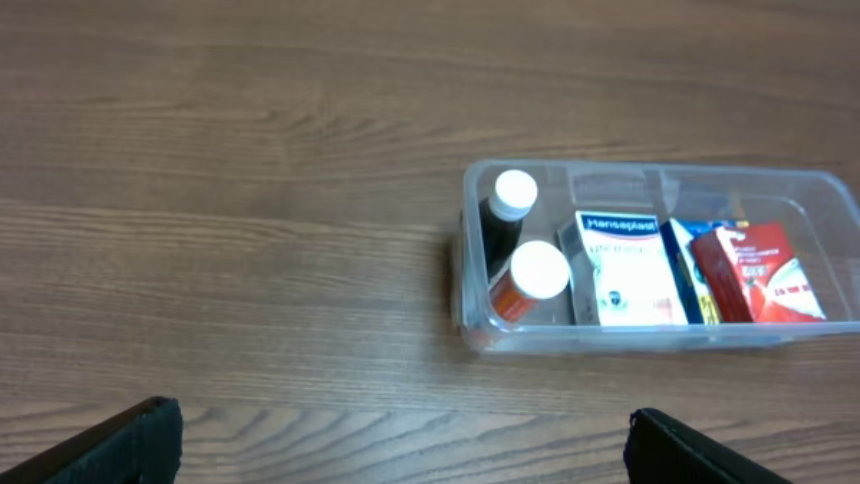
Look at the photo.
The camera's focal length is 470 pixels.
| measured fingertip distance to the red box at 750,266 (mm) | 393 |
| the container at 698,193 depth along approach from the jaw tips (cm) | 30.1 |
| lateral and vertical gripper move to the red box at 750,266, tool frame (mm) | right: 279, down: 95 |
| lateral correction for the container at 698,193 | right |
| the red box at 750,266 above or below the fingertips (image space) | above |
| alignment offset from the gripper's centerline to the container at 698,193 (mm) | right: 247, down: 48 |
